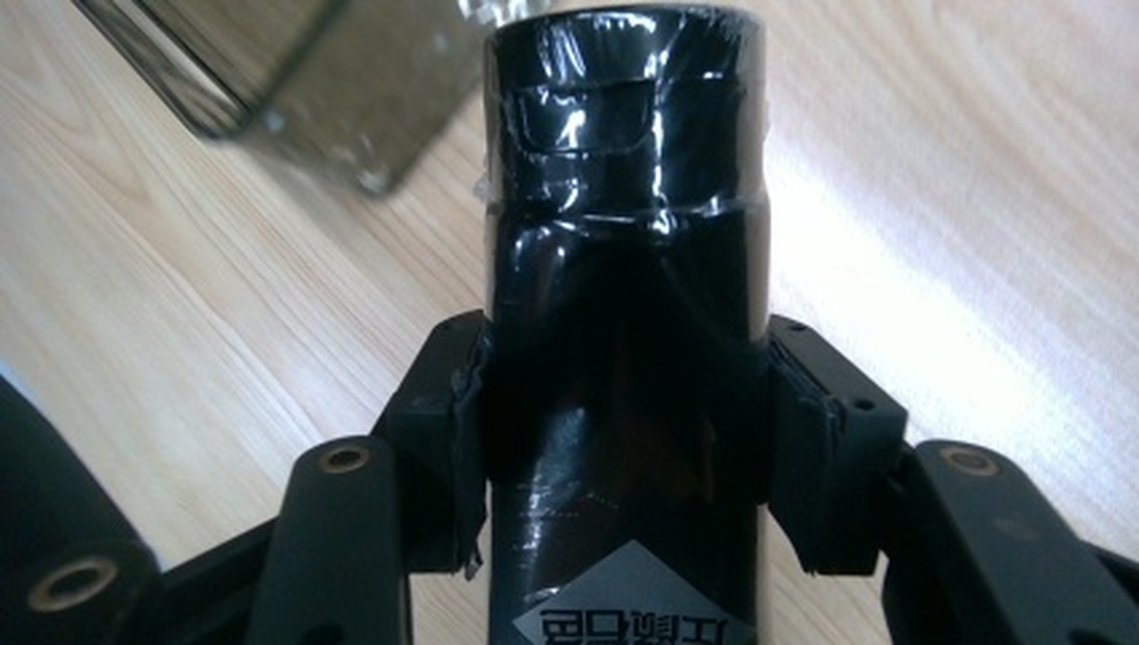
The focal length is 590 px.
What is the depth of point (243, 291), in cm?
22.5
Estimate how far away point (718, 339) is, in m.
0.076
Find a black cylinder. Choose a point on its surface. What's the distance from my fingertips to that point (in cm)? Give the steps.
Where the fingertips would meet: pixel (614, 356), depth ≈ 11.2 cm
Black cylinder: pixel (627, 450), depth ≈ 7.6 cm
Ahead = object depth - fingertip depth = 7.6 - 11.2 = -3.6 cm
Right of the fingertips ≈ -0.1 cm
Down from the fingertips ≈ 1.0 cm
Distance = sqrt(ahead^2 + right^2 + down^2) = sqrt((-3.6)^2 + (-0.1)^2 + 1.0^2) = 3.7 cm
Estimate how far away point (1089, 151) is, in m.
0.168
